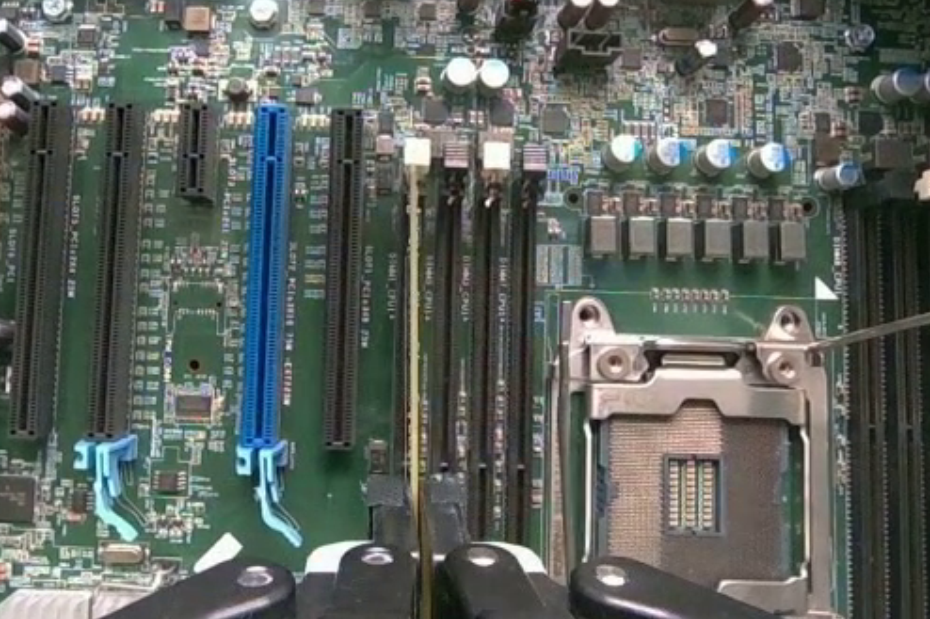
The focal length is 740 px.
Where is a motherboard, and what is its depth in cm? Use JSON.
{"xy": [185, 358], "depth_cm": 20.2}
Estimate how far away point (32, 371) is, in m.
0.194
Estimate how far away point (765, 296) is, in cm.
20.4
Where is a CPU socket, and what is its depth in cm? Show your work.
Location: (697, 473)
Edge pixels: (582, 471), (831, 458)
Apparent size = √((831 − 582)² + (471 − 458)²) = 249 px
Actual size ≈ 6.8 cm
Depth = focal length × actual size / apparent size = 740 × 6.8 / 249 = 20.2 cm
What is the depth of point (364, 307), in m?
0.203
